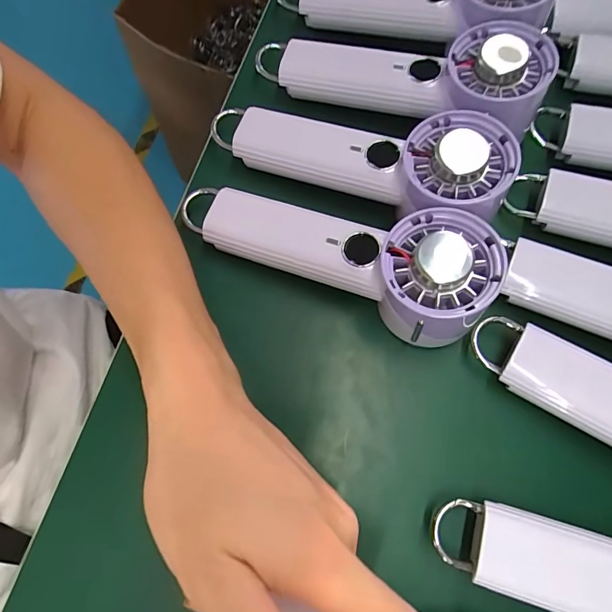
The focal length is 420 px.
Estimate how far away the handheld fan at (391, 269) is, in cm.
26.0
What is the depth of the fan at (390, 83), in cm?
29.2
